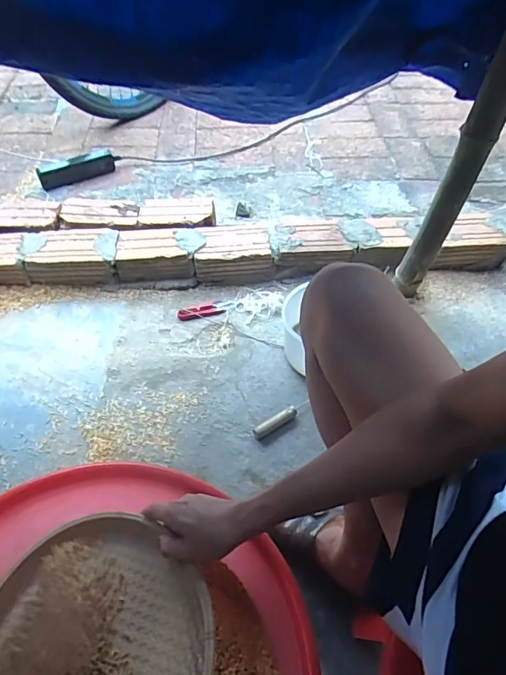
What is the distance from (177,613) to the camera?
1.474ft

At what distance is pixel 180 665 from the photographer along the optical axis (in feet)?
1.40

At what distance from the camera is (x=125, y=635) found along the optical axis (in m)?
0.46

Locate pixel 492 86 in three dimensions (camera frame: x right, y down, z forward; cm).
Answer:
(34.5, -36.1, 67.4)

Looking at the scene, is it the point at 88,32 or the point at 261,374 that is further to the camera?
the point at 261,374

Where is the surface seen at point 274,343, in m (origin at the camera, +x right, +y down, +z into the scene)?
(0.044, 0.011, 0.933)

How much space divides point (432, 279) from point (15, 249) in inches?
35.21

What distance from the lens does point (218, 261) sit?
0.99 meters

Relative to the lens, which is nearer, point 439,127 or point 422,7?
point 422,7

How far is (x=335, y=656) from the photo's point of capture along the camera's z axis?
59.4 centimetres

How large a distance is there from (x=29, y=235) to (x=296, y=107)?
25.89 inches

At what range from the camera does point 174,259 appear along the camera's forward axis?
38.61 inches

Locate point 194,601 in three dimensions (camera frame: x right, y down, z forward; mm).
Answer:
(-56, 252, 447)

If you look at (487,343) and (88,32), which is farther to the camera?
(487,343)

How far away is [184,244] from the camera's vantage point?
997 millimetres

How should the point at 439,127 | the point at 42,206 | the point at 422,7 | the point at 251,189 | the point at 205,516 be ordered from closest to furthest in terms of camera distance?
the point at 205,516, the point at 422,7, the point at 42,206, the point at 251,189, the point at 439,127

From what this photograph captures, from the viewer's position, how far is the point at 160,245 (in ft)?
3.28

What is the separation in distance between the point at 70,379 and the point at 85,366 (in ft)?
0.12

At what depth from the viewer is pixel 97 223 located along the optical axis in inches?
40.85

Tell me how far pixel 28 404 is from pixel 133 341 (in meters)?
0.22

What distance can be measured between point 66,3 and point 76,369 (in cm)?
57.5

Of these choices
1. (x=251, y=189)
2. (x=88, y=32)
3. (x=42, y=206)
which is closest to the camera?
(x=88, y=32)

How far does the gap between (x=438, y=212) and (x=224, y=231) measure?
0.44 metres
